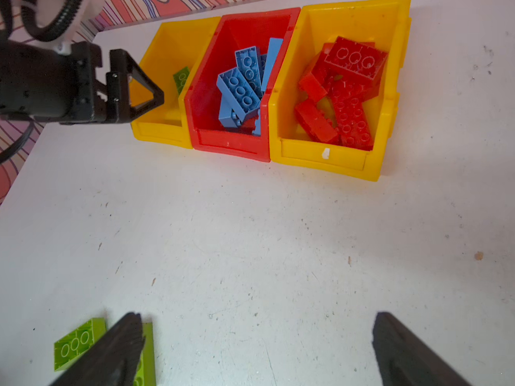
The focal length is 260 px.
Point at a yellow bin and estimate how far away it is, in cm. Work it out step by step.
Pixel: (376, 21)
Endpoints: (320, 169), (353, 2)
Size in pixels = sqrt((353 - 320)**2 + (169 - 2)**2) = 170 px
Real size ~ 18.3 cm
Distance = focal length * real size / size in pixels = 260 * 18.3 / 170 = 28.0 cm
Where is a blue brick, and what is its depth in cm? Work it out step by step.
Pixel: (234, 86)
Endpoints: (225, 71), (253, 115)
Size in pixels = sqrt((253 - 225)**2 + (115 - 71)**2) = 52 px
Real size ~ 7.2 cm
Distance = focal length * real size / size in pixels = 260 * 7.2 / 52 = 36.0 cm
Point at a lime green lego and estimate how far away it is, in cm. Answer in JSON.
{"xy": [76, 343], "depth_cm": 32.9}
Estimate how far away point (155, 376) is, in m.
0.295
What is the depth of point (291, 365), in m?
0.253
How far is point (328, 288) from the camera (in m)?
0.267
